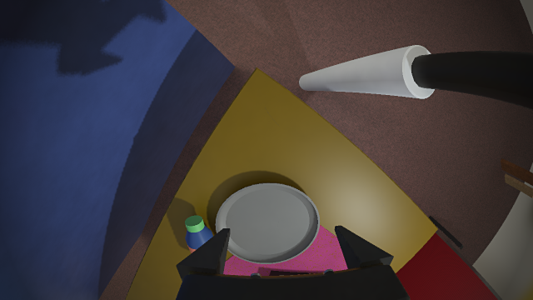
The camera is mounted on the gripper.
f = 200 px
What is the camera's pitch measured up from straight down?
17 deg
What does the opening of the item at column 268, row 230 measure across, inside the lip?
0.17 metres
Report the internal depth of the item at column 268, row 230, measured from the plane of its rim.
0.01 metres
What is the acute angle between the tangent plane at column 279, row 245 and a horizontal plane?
0 deg
